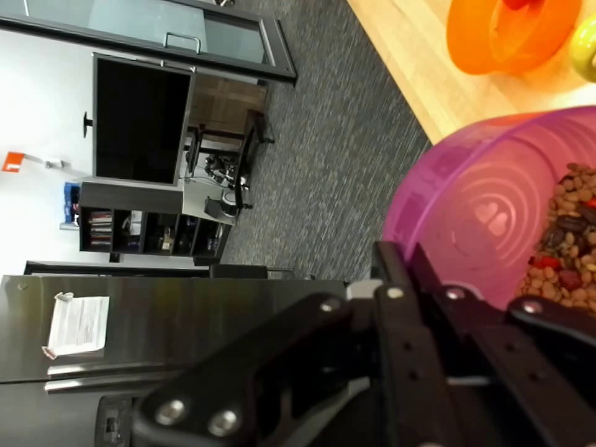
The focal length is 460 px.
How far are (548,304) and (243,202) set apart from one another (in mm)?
5150

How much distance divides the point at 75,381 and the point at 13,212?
367.0 centimetres

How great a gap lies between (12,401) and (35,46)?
10.424ft

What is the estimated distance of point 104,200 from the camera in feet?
14.653

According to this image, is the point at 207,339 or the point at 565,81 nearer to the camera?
the point at 565,81

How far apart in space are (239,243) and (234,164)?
3.280ft

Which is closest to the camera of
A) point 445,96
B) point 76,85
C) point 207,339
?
point 445,96

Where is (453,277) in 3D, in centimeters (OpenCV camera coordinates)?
(7.0, 2.4, 20.2)

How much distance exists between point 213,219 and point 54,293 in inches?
122.36

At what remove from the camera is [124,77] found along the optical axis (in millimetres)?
3777

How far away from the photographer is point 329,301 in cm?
11.9

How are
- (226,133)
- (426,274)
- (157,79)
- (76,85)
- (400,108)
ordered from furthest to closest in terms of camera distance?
(226,133), (76,85), (157,79), (400,108), (426,274)

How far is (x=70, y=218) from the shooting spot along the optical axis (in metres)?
5.017

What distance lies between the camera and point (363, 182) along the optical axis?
277.1 centimetres

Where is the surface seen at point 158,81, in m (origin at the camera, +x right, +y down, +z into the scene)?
(-1.161, -1.193, 3.868)

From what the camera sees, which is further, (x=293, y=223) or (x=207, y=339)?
(x=293, y=223)

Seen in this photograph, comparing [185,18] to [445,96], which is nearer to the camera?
[445,96]

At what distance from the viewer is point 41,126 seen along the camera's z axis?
14.304 ft

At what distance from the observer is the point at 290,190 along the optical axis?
399.9 cm

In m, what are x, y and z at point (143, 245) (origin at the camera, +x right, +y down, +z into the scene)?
(-1.725, 0.248, 5.195)

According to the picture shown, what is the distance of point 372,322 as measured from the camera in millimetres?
119

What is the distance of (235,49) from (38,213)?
273.7 cm

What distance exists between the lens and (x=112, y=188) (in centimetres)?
450.3
